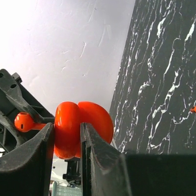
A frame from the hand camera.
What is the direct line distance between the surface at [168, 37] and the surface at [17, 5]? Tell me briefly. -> Approximately 52.5cm.
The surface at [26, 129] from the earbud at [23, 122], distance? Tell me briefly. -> Close to 0.6cm.
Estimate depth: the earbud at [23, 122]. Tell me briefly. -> The earbud at [23, 122] sits about 15.7cm away.
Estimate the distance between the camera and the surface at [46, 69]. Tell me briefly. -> Roughly 73.0cm from the viewpoint.
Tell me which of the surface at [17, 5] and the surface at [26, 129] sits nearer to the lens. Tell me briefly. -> The surface at [26, 129] is closest.
